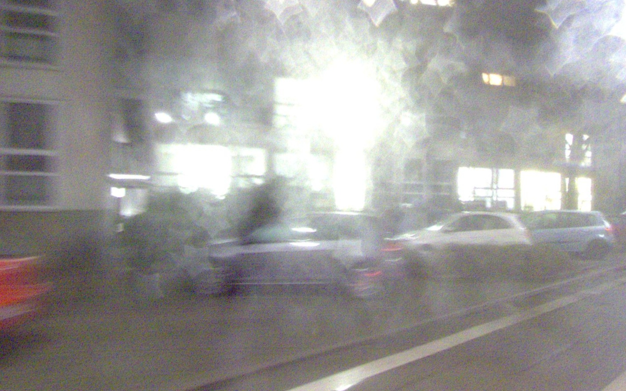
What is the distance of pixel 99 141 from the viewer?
15.7 metres

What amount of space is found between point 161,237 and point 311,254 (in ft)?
17.2

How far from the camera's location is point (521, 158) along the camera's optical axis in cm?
3089

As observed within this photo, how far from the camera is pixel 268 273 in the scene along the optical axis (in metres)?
7.53

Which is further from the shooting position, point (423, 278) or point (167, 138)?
point (167, 138)

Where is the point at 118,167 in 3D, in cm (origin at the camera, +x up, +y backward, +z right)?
(120, -1927, -868)

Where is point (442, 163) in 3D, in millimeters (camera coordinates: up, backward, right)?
(1830, -26519, 7619)

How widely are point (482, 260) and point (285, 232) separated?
4.88m

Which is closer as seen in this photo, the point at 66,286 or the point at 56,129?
the point at 66,286

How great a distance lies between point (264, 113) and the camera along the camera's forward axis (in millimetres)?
22236

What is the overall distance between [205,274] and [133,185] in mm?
13366

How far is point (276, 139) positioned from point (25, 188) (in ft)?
35.9

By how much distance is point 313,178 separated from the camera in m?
22.8

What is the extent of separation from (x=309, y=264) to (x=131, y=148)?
14798 mm

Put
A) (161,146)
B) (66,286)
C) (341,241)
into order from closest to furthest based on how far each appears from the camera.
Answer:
(341,241) → (66,286) → (161,146)

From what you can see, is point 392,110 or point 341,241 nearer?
point 341,241

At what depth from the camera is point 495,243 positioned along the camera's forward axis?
12.1 m

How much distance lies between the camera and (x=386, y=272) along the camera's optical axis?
746cm

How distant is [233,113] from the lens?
20423 millimetres

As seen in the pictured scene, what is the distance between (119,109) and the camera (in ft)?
70.6

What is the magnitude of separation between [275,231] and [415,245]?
579 cm

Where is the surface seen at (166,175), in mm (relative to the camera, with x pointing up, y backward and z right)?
(992, -22875, -7751)

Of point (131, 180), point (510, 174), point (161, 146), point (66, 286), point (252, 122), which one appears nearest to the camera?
point (66, 286)
